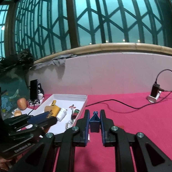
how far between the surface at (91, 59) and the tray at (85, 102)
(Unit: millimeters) Roughly 240 mm.
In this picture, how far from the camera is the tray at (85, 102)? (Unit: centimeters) Roughly 41.6 cm.
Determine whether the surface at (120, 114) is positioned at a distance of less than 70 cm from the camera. yes
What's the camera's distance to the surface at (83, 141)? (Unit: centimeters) The surface at (83, 141) sits about 6.4 cm away.
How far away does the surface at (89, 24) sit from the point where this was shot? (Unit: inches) Approximately 22.5 in.
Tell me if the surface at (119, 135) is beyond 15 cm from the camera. no
